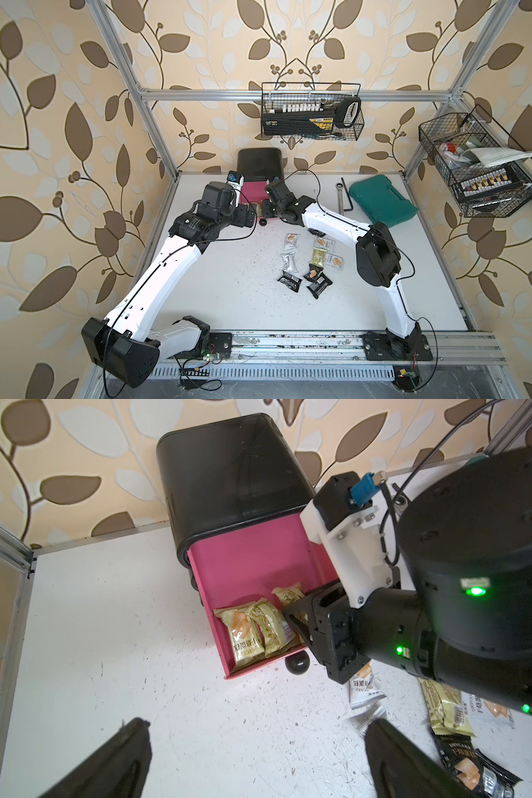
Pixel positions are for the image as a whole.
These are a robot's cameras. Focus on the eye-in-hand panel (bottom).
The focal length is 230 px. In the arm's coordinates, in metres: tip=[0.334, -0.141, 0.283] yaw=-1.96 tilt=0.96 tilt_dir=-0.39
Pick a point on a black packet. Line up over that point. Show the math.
Black packet: at (456, 747)
Going straight down, the gripper lands at: (258, 730)
Error right in the image: about 0.272 m
Error up in the image: about -0.018 m
Image right, in the arm's axes = (cos(yaw), sin(yaw)) = (cos(-1.96), sin(-1.96)) = (-0.379, -0.925)
Image up, in the arm's axes = (-sin(yaw), cos(yaw)) = (0.925, -0.379)
Move = error right * image right + error up * image up = 0.272 * (-0.379, -0.925) + (-0.018) * (0.925, -0.379) = (-0.120, -0.245) m
New position = tip + move = (0.334, -0.141) + (-0.120, -0.245) = (0.214, -0.386) m
Length of the move = sqrt((-0.120)^2 + (-0.245)^2) = 0.273 m
Lined up before the move (within 0.02 m)? 0.273 >= 0.02, so no
